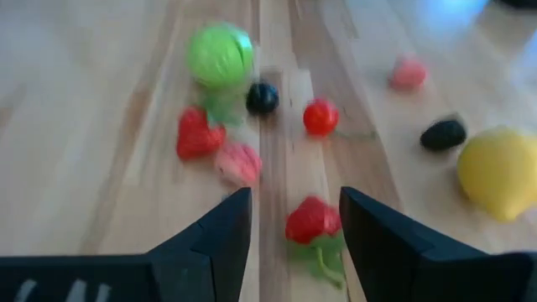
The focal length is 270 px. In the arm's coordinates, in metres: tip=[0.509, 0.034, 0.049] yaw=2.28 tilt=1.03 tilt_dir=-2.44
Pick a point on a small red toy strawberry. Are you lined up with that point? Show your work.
Small red toy strawberry: at (314, 235)
Going straight down, the gripper lands at: (294, 227)
Error right in the picture ≈ 0.009 m
Error up in the picture ≈ -0.005 m
Picture right, in the arm's axes = (cos(yaw), sin(yaw)) = (cos(2.28), sin(2.28)) = (-0.651, 0.759)
Picture up, in the arm's axes = (-sin(yaw), cos(yaw)) = (-0.759, -0.651)
Move = error right × picture right + error up × picture up = 0.009 × (-0.651, 0.759) + (-0.005) × (-0.759, -0.651) = (-0.002, 0.010) m
Goal = tip + move = (0.509, 0.034) + (-0.002, 0.010) = (0.507, 0.044) m
Length of the move = √((-0.002)² + 0.010²) = 0.010 m
Lined up (within 0.02 m)? 0.010 < 0.02, so yes
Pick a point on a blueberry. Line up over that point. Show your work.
Blueberry: at (445, 135)
Going straight down, the gripper lands at: (294, 227)
Error right in the picture ≈ 0.105 m
Error up in the picture ≈ 0.067 m
Picture right, in the arm's axes = (cos(yaw), sin(yaw)) = (cos(2.28), sin(2.28)) = (-0.651, 0.759)
Picture up, in the arm's axes = (-sin(yaw), cos(yaw)) = (-0.759, -0.651)
Move = error right × picture right + error up × picture up = 0.105 × (-0.651, 0.759) + 0.067 × (-0.759, -0.651) = (-0.119, 0.036) m
Goal = tip + move = (0.509, 0.034) + (-0.119, 0.036) = (0.390, 0.070) m
Length of the move = √((-0.119)² + 0.036²) = 0.124 m
Lined up already (within 0.02 m)? 0.124 ≥ 0.02, so no
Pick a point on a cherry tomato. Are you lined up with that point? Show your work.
Cherry tomato: at (321, 114)
Going straight down, the gripper lands at: (294, 227)
Error right in the picture ≈ 0.022 m
Error up in the picture ≈ 0.080 m
Picture right, in the arm's axes = (cos(yaw), sin(yaw)) = (cos(2.28), sin(2.28)) = (-0.651, 0.759)
Picture up, in the arm's axes = (-sin(yaw), cos(yaw)) = (-0.759, -0.651)
Move = error right × picture right + error up × picture up = 0.022 × (-0.651, 0.759) + 0.080 × (-0.759, -0.651) = (-0.075, -0.035) m
Goal = tip + move = (0.509, 0.034) + (-0.075, -0.035) = (0.434, -0.001) m
Length of the move = √((-0.075)² + (-0.035)²) = 0.083 m
Lined up (within 0.02 m)? 0.083 ≥ 0.02, so no
